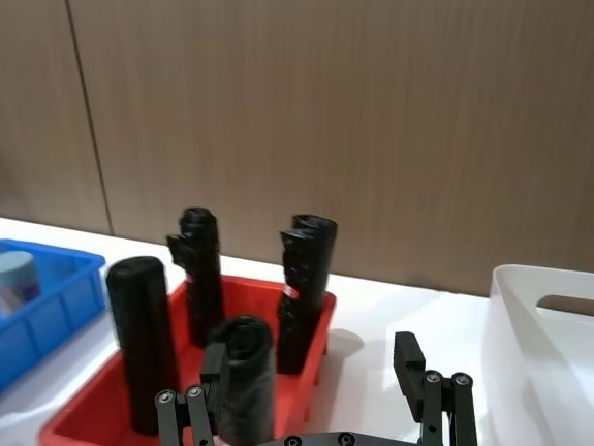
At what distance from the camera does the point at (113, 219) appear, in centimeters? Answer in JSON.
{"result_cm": 72.0}
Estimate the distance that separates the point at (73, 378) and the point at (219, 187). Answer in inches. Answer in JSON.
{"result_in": 12.6}
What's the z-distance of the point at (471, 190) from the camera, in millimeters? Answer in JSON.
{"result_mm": 517}
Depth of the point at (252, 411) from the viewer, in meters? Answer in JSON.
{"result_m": 0.231}
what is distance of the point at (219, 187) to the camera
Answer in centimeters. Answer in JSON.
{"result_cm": 62.9}
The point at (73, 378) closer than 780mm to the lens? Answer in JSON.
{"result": true}
